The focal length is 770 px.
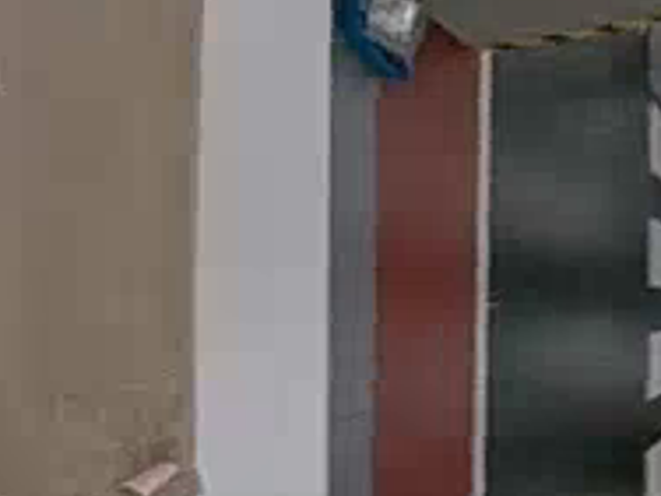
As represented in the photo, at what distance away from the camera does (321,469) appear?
57.7 centimetres

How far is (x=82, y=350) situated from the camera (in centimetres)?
38.6

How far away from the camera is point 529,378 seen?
3.614 metres

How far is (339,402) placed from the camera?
6.969 ft

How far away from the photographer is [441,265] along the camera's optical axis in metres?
2.823

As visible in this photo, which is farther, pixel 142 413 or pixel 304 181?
pixel 304 181

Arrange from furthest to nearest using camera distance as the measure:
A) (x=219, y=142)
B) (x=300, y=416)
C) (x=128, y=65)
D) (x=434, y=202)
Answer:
(x=434, y=202) → (x=300, y=416) → (x=219, y=142) → (x=128, y=65)

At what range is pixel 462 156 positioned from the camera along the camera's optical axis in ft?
9.820

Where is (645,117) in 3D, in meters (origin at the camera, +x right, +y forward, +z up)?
(2.418, 6.045, 0.995)

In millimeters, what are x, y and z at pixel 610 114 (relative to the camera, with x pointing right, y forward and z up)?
(1804, 5076, 859)

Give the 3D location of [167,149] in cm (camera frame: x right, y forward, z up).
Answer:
(-9.6, 44.4, 5.7)

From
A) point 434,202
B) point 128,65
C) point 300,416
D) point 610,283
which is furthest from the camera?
point 610,283

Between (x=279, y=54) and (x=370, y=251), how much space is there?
1791 millimetres

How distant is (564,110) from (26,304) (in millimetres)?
4153

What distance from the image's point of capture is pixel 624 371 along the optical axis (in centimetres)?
532.1

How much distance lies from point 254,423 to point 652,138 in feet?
21.202

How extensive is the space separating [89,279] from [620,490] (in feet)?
18.024

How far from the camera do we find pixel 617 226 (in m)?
5.243

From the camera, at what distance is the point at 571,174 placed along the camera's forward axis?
4312mm

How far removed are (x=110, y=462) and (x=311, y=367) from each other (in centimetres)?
20.0

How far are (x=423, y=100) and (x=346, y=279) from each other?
840 millimetres

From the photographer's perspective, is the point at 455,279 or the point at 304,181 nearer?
the point at 304,181

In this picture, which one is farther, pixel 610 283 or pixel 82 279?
pixel 610 283
